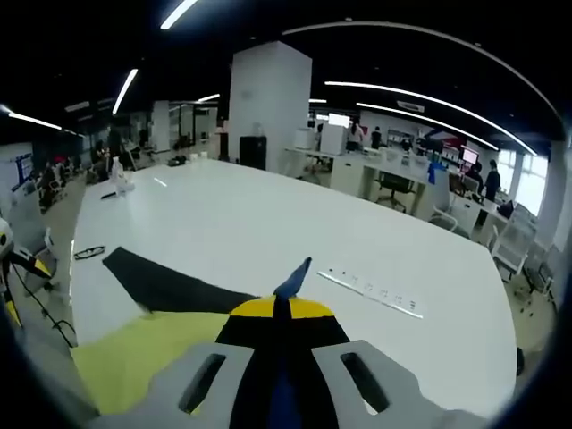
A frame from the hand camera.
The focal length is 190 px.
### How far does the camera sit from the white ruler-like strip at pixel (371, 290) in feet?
1.3

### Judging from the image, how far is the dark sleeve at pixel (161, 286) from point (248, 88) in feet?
10.2

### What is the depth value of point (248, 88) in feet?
8.3

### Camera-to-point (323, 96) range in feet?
18.0

